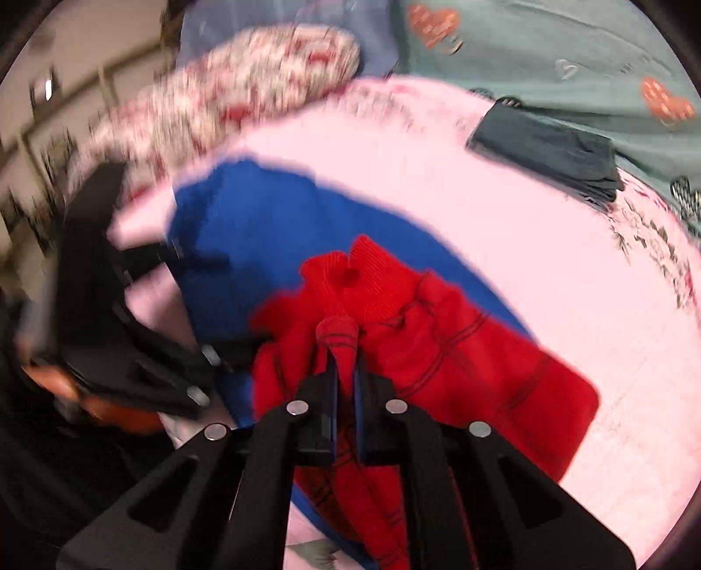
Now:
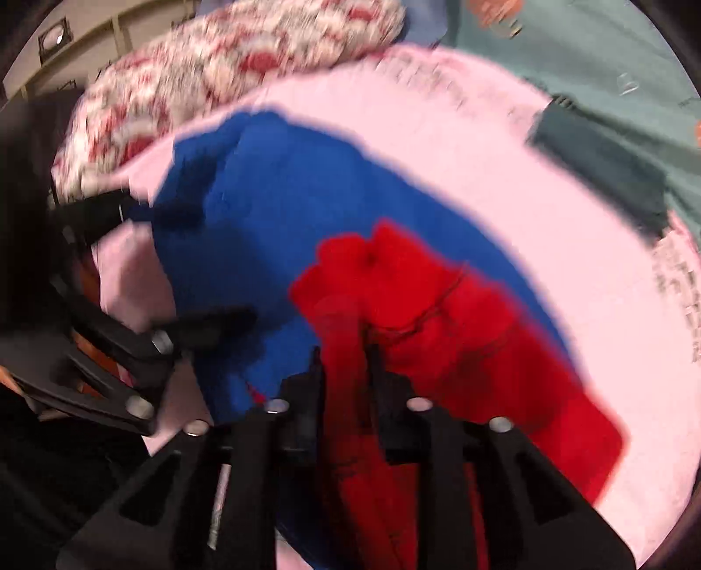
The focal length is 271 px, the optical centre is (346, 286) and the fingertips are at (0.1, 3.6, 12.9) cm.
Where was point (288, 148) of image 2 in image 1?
[265, 190]
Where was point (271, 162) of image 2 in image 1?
[253, 203]
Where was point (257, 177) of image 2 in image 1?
[244, 218]
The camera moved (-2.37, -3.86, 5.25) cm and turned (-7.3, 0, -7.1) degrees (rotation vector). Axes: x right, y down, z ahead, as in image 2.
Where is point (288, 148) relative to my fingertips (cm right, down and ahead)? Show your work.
In image 1: (265, 190)
Lens distortion: too large to triangulate
Estimated depth: about 19.1 cm
Right of the camera: about -4.6 cm
Down from the camera: about -10.9 cm
From the fingertips = (right, down, depth) - fingertips = (-4.6, -10.9, 19.1) - (0.1, 3.6, 12.9) = (-4.7, -14.5, 6.2) cm
Between the fingers? no
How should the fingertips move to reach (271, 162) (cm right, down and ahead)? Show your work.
In image 1: (253, 203)
Lens distortion: too large to triangulate
Estimated depth: about 19.0 cm
Right of the camera: about -5.9 cm
Down from the camera: about -9.8 cm
From the fingertips = (right, down, depth) - fingertips = (-5.9, -9.8, 19.0) - (0.1, 3.6, 12.9) = (-6.0, -13.4, 6.1) cm
Between the fingers? no
